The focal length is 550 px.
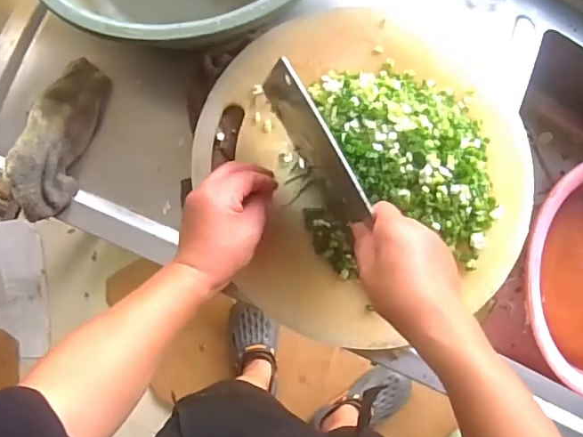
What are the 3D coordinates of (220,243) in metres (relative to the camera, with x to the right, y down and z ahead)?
(-0.062, 0.022, 0.477)

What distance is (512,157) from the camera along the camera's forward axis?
22.47 inches

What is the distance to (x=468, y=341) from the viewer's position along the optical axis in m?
0.380

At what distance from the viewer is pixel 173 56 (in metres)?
0.598

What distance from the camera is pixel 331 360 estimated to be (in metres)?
1.266

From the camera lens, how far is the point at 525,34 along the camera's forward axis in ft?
2.024

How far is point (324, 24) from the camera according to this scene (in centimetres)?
58.4

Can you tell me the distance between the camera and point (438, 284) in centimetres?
41.5

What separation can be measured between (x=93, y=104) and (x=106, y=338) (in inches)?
12.42

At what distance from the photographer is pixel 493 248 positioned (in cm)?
57.0

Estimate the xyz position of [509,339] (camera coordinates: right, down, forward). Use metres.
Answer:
(0.336, 0.172, 0.780)

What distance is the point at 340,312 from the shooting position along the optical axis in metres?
0.561

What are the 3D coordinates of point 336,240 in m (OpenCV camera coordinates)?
(0.045, 0.022, 0.561)
